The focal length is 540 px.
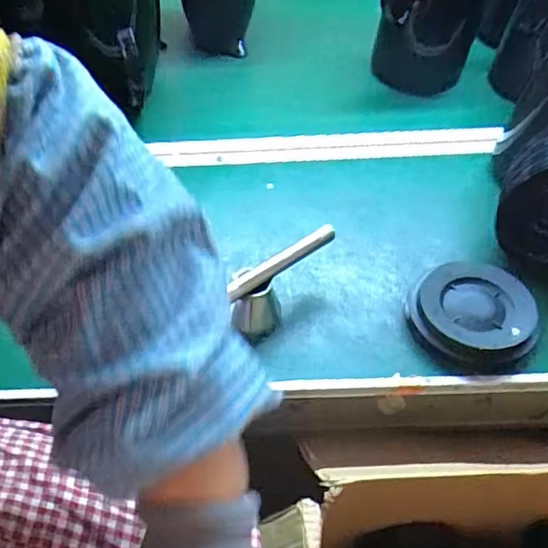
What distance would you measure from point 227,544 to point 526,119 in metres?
0.66

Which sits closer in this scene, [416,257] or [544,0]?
[416,257]

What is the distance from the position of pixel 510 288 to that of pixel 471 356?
0.298ft

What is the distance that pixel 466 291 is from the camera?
590 mm

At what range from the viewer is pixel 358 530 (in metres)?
0.64

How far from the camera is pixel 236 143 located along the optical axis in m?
0.75

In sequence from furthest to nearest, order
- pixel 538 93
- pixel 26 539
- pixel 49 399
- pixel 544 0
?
pixel 544 0, pixel 538 93, pixel 49 399, pixel 26 539

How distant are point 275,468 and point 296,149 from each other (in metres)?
0.41

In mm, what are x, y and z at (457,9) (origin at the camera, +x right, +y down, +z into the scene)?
(245, -354, 870)

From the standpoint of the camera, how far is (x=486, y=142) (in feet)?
2.53

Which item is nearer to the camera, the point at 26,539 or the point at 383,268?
the point at 26,539

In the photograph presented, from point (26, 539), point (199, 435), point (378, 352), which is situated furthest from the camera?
point (378, 352)

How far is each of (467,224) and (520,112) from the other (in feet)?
0.51

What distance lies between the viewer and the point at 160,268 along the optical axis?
0.798ft

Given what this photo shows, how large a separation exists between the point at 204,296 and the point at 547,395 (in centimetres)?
49.4

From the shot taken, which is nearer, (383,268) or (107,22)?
(383,268)

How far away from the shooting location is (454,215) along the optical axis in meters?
0.69

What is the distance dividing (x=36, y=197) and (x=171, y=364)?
9.0cm

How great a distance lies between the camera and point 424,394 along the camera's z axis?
0.55 m

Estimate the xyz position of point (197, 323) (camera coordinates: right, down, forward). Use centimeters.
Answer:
(-3.4, 2.3, 23.5)

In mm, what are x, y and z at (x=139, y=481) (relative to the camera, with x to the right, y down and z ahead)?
(-55, 85, 206)

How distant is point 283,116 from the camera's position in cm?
91.5

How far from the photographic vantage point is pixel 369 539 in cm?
67.4
